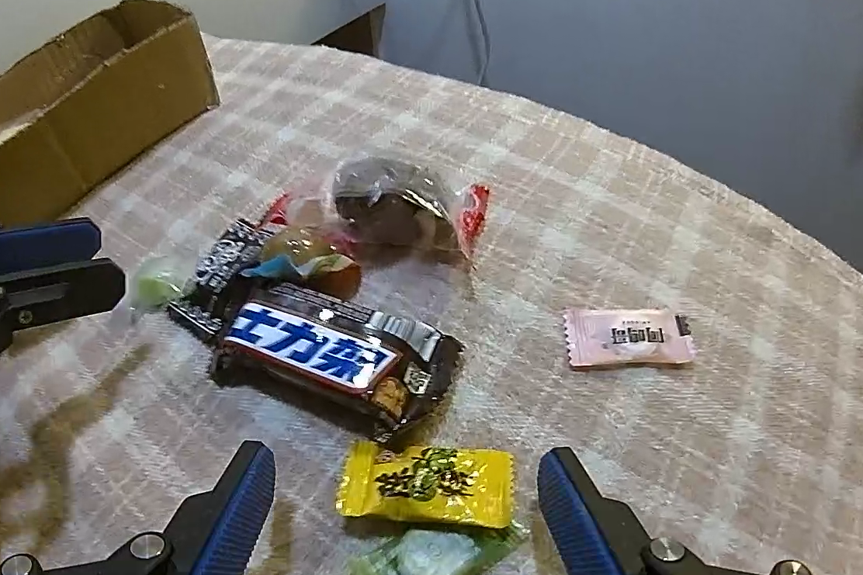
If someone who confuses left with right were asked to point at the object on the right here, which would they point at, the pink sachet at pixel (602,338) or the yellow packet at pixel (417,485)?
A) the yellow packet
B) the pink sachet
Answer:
A) the yellow packet
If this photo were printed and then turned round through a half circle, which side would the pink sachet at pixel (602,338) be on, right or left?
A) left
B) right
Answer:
A) left
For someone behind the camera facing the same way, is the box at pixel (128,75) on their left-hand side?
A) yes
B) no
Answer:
A) yes
